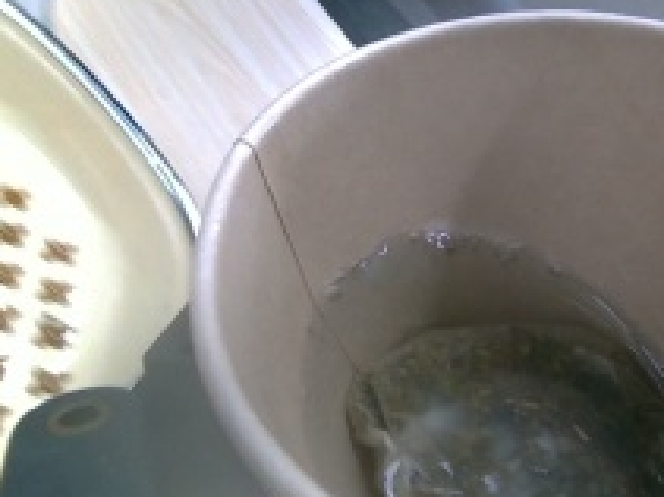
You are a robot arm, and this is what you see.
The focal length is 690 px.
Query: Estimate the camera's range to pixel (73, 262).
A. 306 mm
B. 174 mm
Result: B. 174 mm
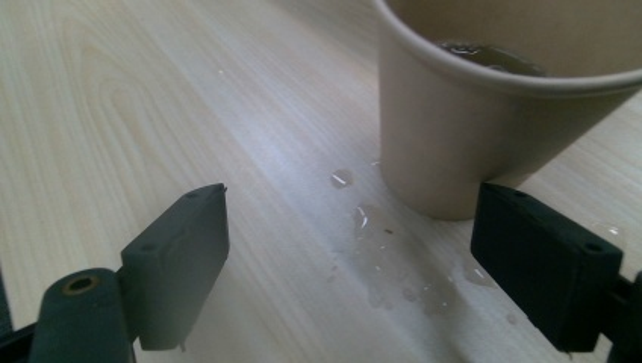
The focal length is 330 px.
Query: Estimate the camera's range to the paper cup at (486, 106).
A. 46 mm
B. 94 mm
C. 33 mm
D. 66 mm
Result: D. 66 mm
